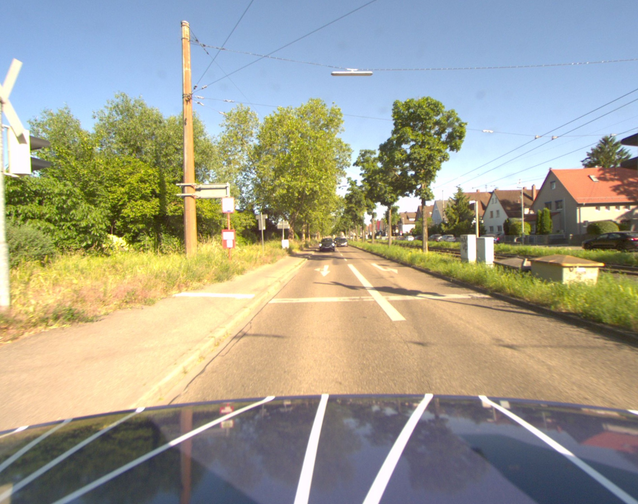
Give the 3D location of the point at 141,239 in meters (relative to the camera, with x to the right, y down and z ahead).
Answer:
(-10.29, -0.76, 18.00)

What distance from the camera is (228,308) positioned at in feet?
23.3

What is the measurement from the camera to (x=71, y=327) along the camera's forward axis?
505 cm

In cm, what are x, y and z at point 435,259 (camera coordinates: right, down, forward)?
(583, 34, 1518)

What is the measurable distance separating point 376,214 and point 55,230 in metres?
30.0

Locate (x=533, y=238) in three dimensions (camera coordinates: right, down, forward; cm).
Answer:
(2667, -163, 3754)

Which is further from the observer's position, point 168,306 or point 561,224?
point 561,224

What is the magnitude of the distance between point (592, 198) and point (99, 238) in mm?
48834

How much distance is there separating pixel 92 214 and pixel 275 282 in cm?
949

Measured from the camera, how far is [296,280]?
1250 centimetres

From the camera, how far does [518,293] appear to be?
22.3 ft

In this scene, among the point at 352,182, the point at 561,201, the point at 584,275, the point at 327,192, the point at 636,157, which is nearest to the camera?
the point at 636,157

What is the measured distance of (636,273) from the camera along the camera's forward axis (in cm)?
1187

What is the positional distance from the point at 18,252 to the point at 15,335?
7528mm

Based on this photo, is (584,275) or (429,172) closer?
(584,275)

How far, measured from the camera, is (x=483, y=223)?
5376 centimetres

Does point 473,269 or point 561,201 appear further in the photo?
point 561,201

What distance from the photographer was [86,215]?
46.2 ft

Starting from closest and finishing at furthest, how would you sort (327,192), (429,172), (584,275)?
1. (584,275)
2. (429,172)
3. (327,192)

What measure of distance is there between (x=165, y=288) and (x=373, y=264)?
41.6ft

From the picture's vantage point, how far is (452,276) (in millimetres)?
10512

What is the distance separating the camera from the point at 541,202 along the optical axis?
43006 mm

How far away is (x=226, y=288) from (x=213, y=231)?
1982 centimetres
